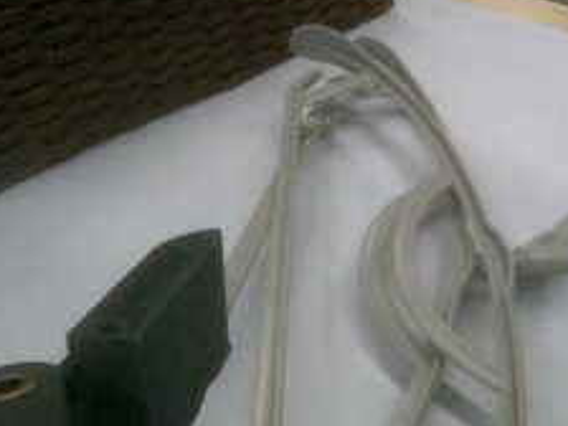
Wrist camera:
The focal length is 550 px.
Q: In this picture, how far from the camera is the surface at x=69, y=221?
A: approx. 13.0 in
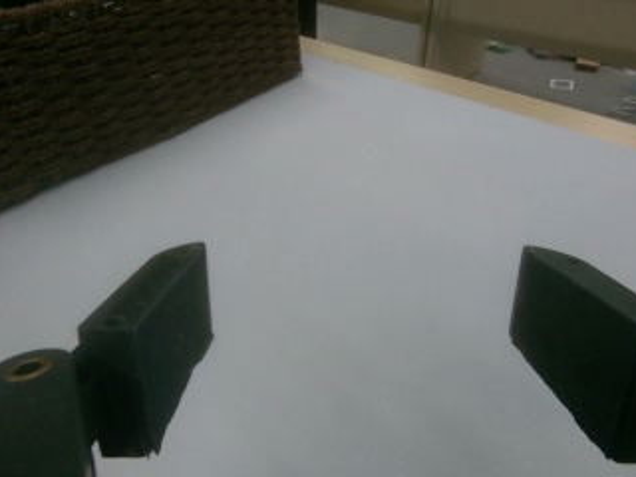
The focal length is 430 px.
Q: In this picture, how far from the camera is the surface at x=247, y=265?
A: approx. 10.5 in
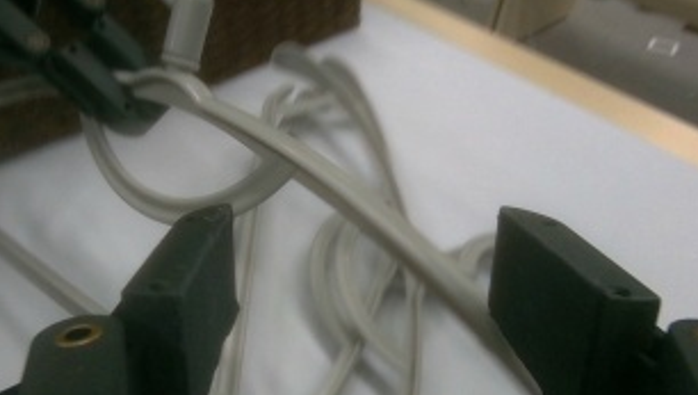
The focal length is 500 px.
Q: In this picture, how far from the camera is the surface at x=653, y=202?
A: approx. 14.7 in
